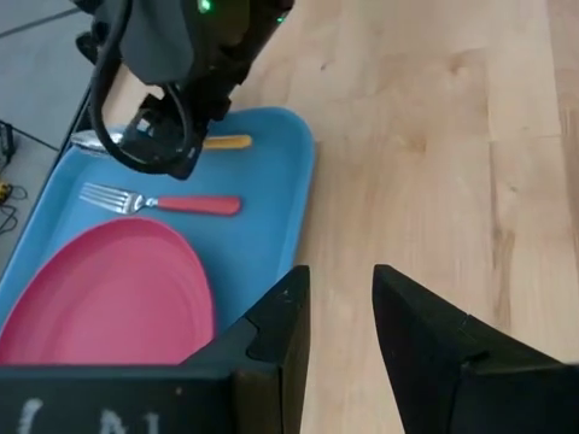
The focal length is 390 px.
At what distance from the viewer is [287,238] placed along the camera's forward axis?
303 millimetres

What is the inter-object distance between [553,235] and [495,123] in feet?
0.321

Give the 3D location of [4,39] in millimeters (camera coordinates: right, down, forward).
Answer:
(-2498, -1560, 3514)

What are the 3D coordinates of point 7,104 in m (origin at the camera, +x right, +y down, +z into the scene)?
(-2.061, -0.826, 2.931)

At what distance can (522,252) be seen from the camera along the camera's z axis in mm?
247

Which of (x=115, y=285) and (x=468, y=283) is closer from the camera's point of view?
(x=468, y=283)

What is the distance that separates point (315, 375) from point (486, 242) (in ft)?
0.493

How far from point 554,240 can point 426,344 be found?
226mm

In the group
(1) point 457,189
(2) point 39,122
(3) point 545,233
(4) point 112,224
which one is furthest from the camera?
(2) point 39,122

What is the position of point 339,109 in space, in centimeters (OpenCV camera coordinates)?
(4.7, -10.1, 36.7)

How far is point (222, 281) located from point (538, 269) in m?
0.239

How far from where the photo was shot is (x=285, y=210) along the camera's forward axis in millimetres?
343

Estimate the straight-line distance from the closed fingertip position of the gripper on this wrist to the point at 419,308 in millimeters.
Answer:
34

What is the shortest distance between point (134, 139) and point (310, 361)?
20.4 cm

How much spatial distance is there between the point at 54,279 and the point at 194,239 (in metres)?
0.154

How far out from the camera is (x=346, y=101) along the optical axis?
14.43 inches

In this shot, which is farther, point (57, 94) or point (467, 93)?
point (57, 94)

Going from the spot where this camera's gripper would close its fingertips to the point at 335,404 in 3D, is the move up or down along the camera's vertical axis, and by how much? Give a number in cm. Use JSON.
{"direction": "down", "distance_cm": 10.6}

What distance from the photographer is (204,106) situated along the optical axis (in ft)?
1.058

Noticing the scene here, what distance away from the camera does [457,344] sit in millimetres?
62

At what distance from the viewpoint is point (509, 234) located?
25.5cm

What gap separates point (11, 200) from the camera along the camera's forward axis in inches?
92.48

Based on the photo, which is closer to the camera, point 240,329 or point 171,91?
point 240,329

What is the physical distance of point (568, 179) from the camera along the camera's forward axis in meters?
0.253

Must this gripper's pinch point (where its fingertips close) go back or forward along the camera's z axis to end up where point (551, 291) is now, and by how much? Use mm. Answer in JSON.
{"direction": "forward", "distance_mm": 123}

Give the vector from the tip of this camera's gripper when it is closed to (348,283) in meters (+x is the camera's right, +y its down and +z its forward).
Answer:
(0.029, 0.030, 0.183)

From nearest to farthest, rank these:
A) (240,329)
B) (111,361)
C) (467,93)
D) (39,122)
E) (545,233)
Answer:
(240,329) → (545,233) → (467,93) → (111,361) → (39,122)
